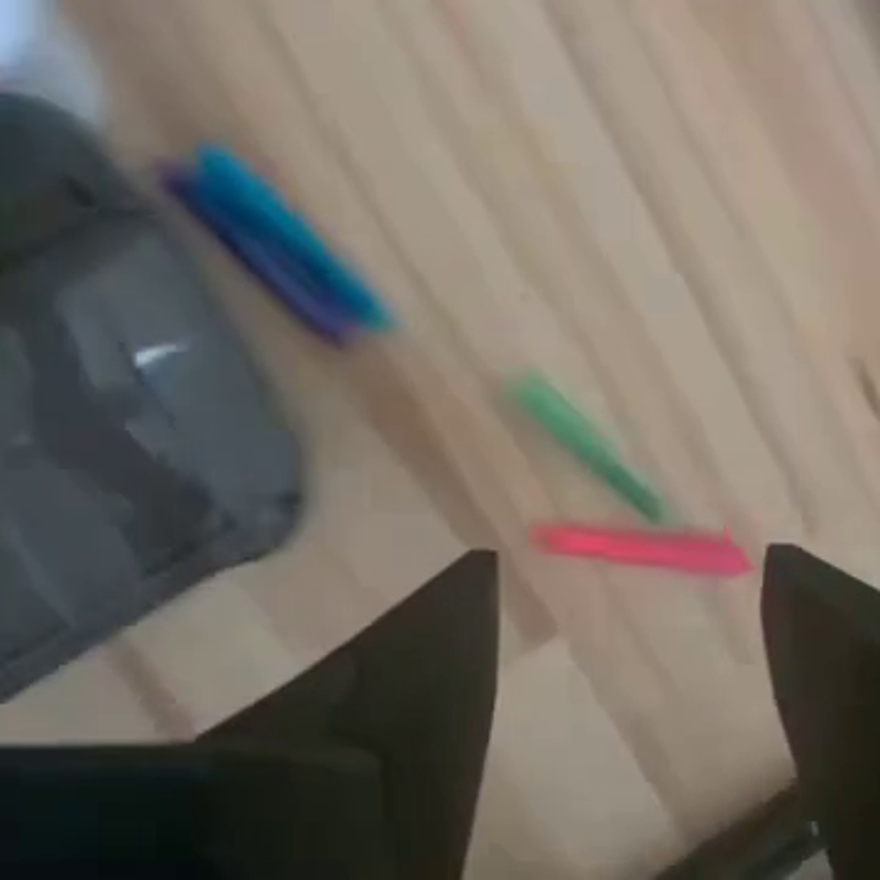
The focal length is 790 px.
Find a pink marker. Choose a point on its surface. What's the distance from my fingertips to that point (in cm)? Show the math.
Where the fingertips would meet: at (637, 580), depth ≈ 10.9 cm
Pink marker: at (683, 551), depth ≈ 33.2 cm
Forward = object depth - fingertip depth = 33.2 - 10.9 = 22.3 cm
Right of the fingertips ≈ 4.1 cm
Down from the fingertips ≈ 2.6 cm
Straight-line distance = √(forward² + right² + down²) = √(22.3² + 4.1² + 2.6²) = 22.8 cm
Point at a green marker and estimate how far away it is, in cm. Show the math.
Position in the image: (531, 392)
Edge pixels: (518, 379), (666, 518)
Apparent size = √((666 - 518)² + (518 - 379)²) = 203 px
True size ≈ 8.5 cm
Distance from the camera = focal length · true size / apparent size = 790 · 8.5 / 203 = 33.1 cm
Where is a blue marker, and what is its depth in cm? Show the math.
Position in the image: (228, 182)
Edge pixels: (199, 157), (389, 315)
Apparent size = √((389 - 199)² + (315 - 157)²) = 247 px
True size ≈ 8.5 cm
Distance from the camera = focal length · true size / apparent size = 790 · 8.5 / 247 = 27.2 cm
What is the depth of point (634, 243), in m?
0.322
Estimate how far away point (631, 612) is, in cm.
33.6
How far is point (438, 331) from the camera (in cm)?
30.5
